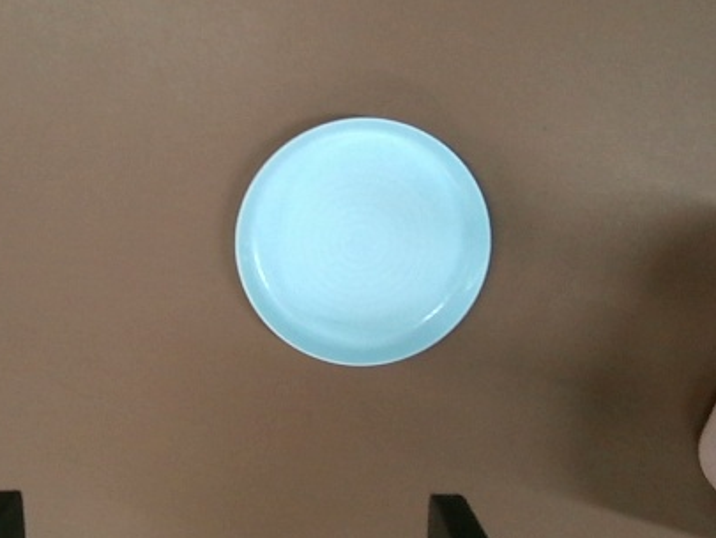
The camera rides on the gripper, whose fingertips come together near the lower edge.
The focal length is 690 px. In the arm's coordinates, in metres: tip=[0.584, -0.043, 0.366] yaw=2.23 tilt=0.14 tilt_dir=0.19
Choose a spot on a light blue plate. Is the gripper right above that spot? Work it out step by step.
Light blue plate: pixel (363, 229)
Where the gripper would land: (286, 251)
Gap right in the picture: about 0.058 m
Gap up in the picture: about 0.016 m
Picture right, in the arm's axes = (cos(yaw), sin(yaw)) = (cos(2.23), sin(2.23)) = (-0.612, 0.790)
Picture up, in the arm's axes = (-sin(yaw), cos(yaw)) = (-0.790, -0.612)
Move = gap right * picture right + gap up * picture up = 0.058 * (-0.612, 0.790) + 0.016 * (-0.790, -0.612) = (-0.048, 0.036) m
New position = tip + move = (0.584, -0.043) + (-0.048, 0.036) = (0.536, -0.007) m
Distance to move = sqrt((-0.048)^2 + 0.036^2) = 0.060 m
Lined up (within 0.02 m)? 0.060 >= 0.02, so no
